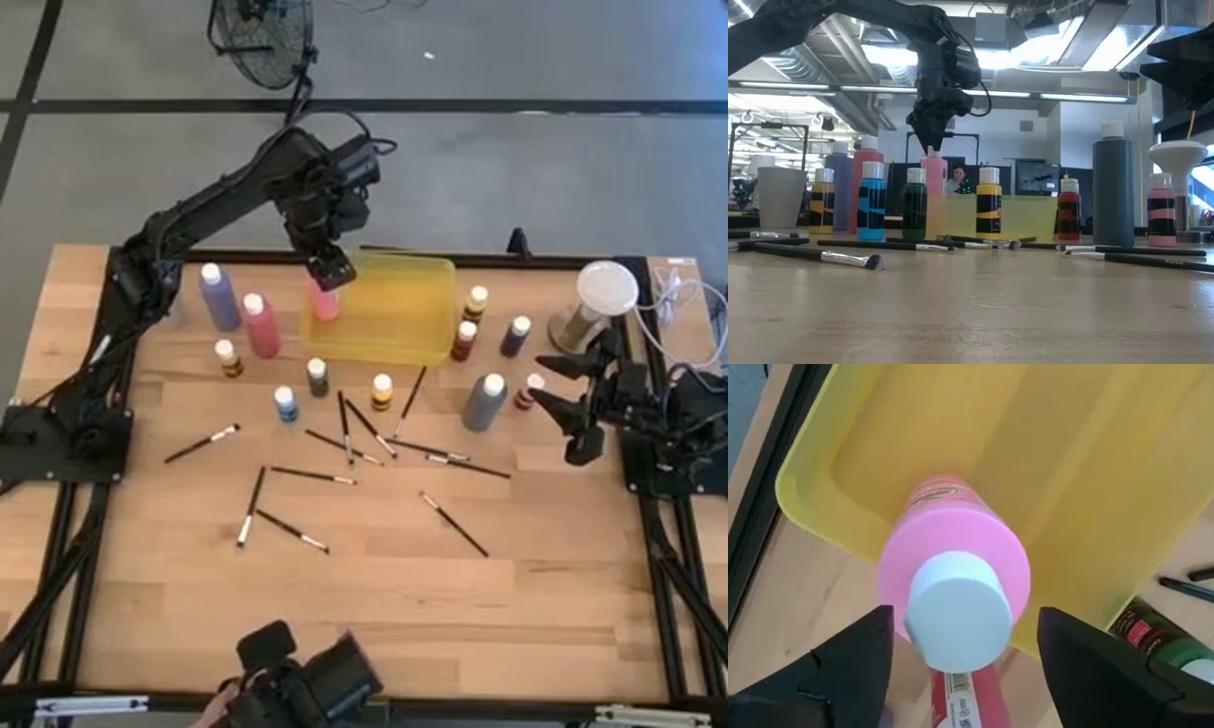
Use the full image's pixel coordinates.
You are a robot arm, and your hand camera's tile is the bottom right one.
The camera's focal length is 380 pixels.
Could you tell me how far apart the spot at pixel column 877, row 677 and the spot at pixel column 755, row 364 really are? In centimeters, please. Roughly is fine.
113 centimeters
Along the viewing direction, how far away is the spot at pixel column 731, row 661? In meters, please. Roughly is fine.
0.26 meters
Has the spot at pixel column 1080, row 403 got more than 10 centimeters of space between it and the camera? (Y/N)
Y
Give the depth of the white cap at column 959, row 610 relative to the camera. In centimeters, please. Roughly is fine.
9 centimeters
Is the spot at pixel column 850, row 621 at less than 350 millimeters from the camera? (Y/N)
Y
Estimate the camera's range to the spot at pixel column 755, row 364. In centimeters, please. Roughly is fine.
94 centimeters
